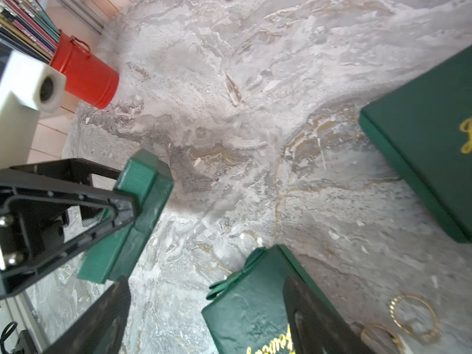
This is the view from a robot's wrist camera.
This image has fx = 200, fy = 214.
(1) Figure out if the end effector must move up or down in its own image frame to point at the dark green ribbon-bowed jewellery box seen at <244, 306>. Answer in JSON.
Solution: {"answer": "down"}
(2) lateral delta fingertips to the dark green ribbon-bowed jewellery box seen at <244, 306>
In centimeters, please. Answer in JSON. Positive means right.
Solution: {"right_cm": 2.4}
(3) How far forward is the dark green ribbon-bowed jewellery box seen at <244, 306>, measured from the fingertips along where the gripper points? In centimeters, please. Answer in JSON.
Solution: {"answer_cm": 2.6}
